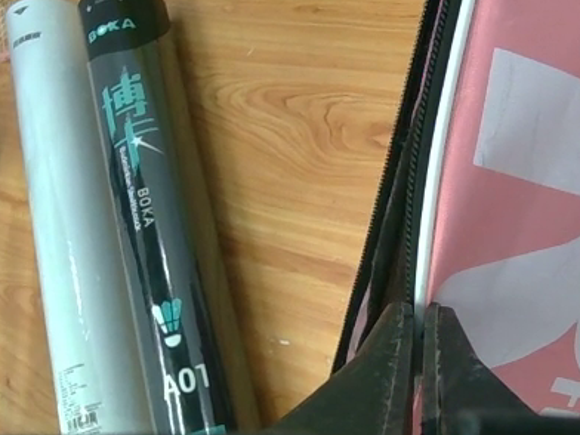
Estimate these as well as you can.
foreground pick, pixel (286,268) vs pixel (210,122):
pixel (286,268)
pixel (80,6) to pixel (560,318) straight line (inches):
19
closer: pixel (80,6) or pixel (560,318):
pixel (560,318)
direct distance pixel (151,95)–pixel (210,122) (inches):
2
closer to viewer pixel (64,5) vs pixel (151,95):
pixel (151,95)
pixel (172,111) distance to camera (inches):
19
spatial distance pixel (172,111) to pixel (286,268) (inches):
6
